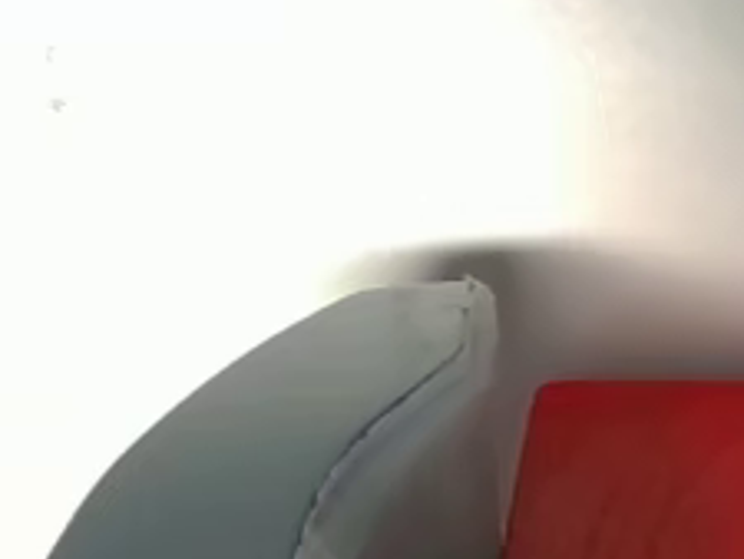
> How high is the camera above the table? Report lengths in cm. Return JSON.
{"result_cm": 13.8}
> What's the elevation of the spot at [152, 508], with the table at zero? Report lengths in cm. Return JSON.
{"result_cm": 6.3}
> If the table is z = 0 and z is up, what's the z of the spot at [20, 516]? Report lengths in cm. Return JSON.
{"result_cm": 0.0}
